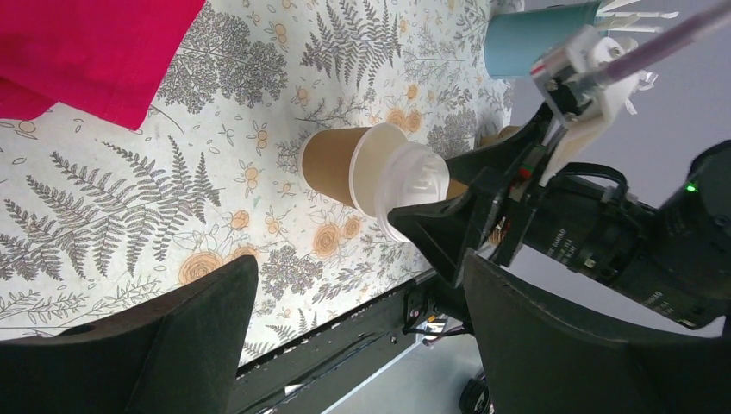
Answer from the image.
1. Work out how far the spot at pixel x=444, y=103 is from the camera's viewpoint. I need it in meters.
The depth is 0.557 m.
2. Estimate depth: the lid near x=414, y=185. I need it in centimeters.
It's about 32.1 cm away.
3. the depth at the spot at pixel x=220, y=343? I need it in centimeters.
I'd estimate 11.0 cm.
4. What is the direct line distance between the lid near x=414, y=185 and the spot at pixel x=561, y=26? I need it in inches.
They're about 15.9 in apart.
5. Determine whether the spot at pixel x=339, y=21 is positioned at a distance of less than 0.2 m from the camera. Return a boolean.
False
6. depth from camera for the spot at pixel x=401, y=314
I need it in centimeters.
Estimated at 58.3 cm.
